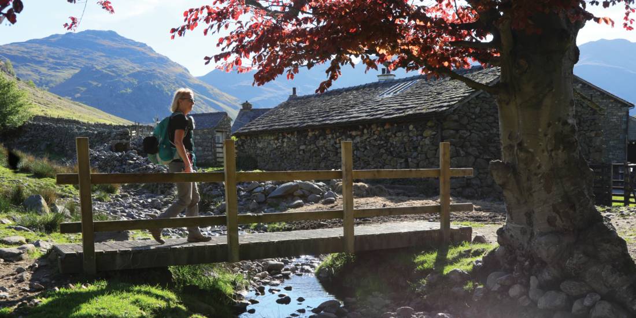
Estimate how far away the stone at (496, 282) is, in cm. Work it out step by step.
Edge pixels: (486, 281), (510, 281)
True span ≈ 28.4 cm
Span in pixels = 510 − 486 = 24 px
Focal length ≈ 470 px
Depth = focal length × true span ÷ span in pixels = 470 × 28.4 ÷ 24 = 556.2 cm
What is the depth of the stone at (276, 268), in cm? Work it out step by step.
Edge pixels: (266, 266), (284, 266)
True span ≈ 33.0 cm
Span in pixels = 284 − 266 = 18 px
Depth = focal length × true span ÷ span in pixels = 470 × 33.0 ÷ 18 = 861.7 cm
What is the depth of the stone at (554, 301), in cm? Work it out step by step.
Edge pixels: (537, 301), (568, 301)
True span ≈ 31.1 cm
Span in pixels = 568 − 537 = 31 px
Depth = focal length × true span ÷ span in pixels = 470 × 31.1 ÷ 31 = 471.5 cm
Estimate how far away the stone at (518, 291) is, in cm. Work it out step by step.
Edge pixels: (508, 291), (526, 291)
True span ≈ 19.7 cm
Span in pixels = 526 − 508 = 18 px
Depth = focal length × true span ÷ span in pixels = 470 × 19.7 ÷ 18 = 514.4 cm
